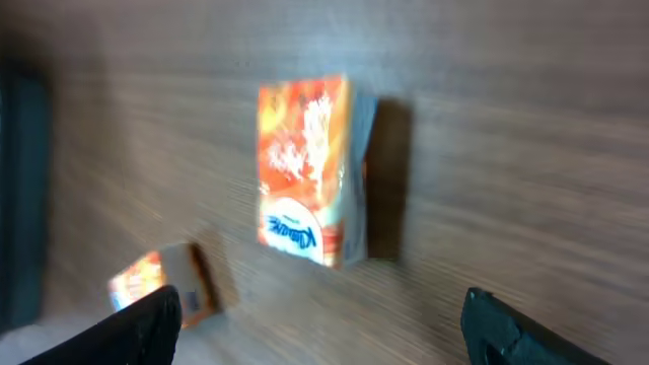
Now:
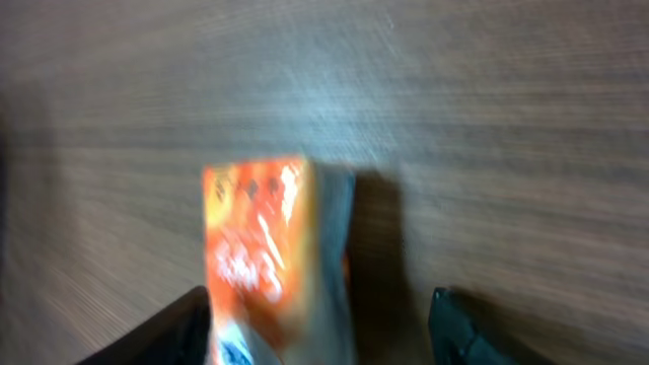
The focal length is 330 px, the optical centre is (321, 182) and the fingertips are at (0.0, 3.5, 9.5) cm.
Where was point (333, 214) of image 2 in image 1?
[360, 123]
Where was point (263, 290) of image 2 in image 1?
[306, 172]
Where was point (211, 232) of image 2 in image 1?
[264, 136]
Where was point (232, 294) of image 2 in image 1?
[281, 178]
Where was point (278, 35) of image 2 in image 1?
out of view
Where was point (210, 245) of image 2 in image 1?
[262, 146]
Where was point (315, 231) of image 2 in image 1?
[348, 131]
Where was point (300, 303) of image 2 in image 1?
[331, 181]
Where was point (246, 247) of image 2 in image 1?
[295, 144]
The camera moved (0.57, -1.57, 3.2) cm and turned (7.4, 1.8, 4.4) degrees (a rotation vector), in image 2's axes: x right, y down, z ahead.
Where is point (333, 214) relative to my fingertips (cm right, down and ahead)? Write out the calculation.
In image 1: (360, 123)
Lens distortion: small
Corrected for the turn = (360, 123) rotated by (-7.4, -1.8, -4.4) degrees = (346, 164)
Shift in y = 164 - 214 = -50 px
Pixels from centre = 164 - 182 = -18 px
Depth = (focal length * move down - pixels from centre * move ahead) / shift = (330 * (-1.57) - (-18) * 3.2) / (-50) = (-518.1 - (-57.6)) / (-50) = -460.5 / (-50) = 9.2 cm
Right of the camera = (x - centre x) * depth / focal length = (333 - 321) * 9.2 / 330 = 0.3 cm
Down from the camera = (y - centre y) * depth / focal length = (214 - 182) * 9.2 / 330 = 0.9 cm
From the fingertips = (right, down, depth) - fingertips = (0.3, 0.9, 9.2) - (0.0, 3.5, 9.5) = (0.3, -2.6, -0.3) cm
Between the fingers? no
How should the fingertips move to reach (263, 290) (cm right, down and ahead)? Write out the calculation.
In image 1: (306, 172)
Lens distortion: small
Corrected for the turn = (306, 172) rotated by (-7.4, -1.8, -4.4) degrees = (296, 216)
Shift in y = 216 - 290 = -74 px
Pixels from centre = 216 - 182 = 34 px
Depth = (focal length * move down - pixels from centre * move ahead) / shift = (330 * (-1.57) - 34 * 3.2) / (-74) = (-518.1 - 108.8) / (-74) = -626.9 / (-74) = 8.5 cm
Right of the camera = (x - centre x) * depth / focal length = (263 - 321) * 8.5 / 330 = -1.5 cm
Down from the camera = (y - centre y) * depth / focal length = (290 - 182) * 8.5 / 330 = 2.8 cm
From the fingertips = (right, down, depth) - fingertips = (-1.5, 2.8, 8.5) - (0.0, 3.5, 9.5) = (-1.5, -0.7, -1.0) cm
Between the fingers? maybe
